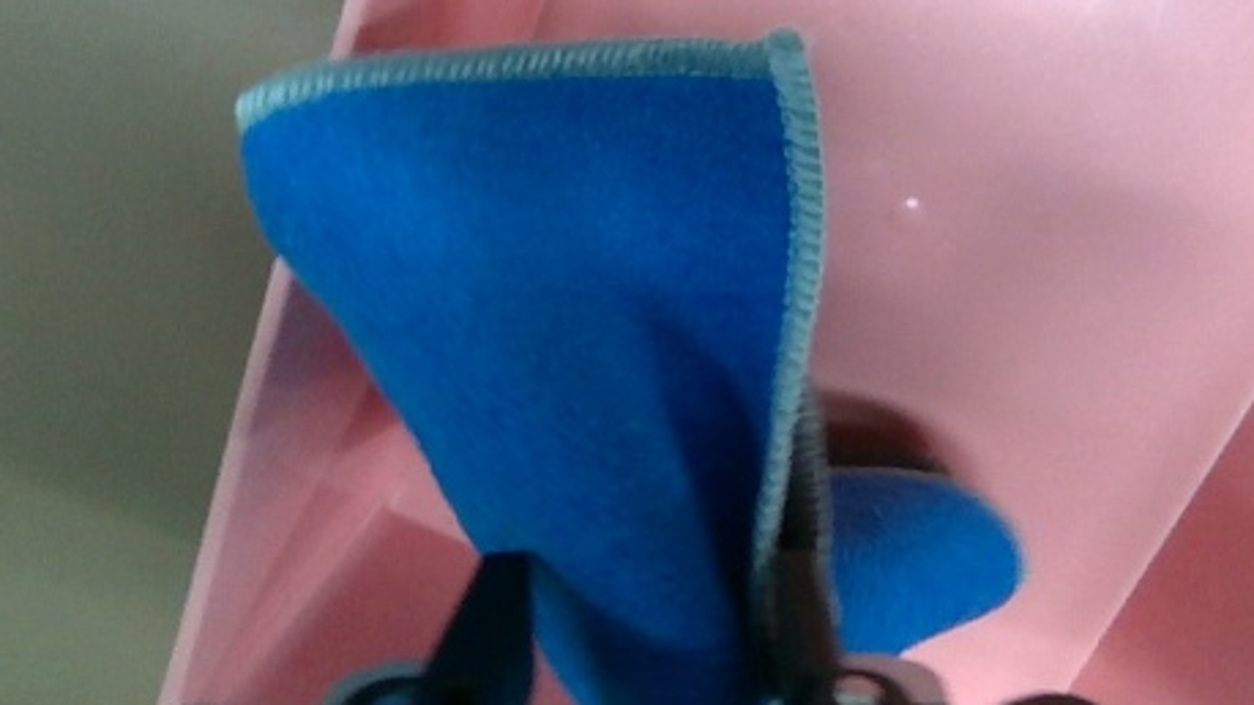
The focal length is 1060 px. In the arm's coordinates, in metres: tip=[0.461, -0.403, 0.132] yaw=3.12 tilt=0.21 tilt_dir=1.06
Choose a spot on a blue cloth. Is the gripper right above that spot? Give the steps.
Blue cloth: pixel (553, 296)
Spot straight below the gripper: (652, 602)
Error right in the image ≈ -0.012 m
Error up in the image ≈ 0.052 m
Image right, in the arm's axes = (cos(yaw), sin(yaw)) = (cos(3.12), sin(3.12)) = (-1.000, 0.022)
Image up, in the arm's axes = (-sin(yaw), cos(yaw)) = (-0.022, -1.000)
Move = error right * image right + error up * image up = -0.012 * (-1.000, 0.022) + 0.052 * (-0.022, -1.000) = (0.011, -0.052) m
Target = tip + move = (0.461, -0.403) + (0.011, -0.052) = (0.472, -0.455) m
Distance to move = sqrt(0.011^2 + (-0.052)^2) = 0.053 m
Lined up (within 0.02 m)? 0.053 >= 0.02, so no
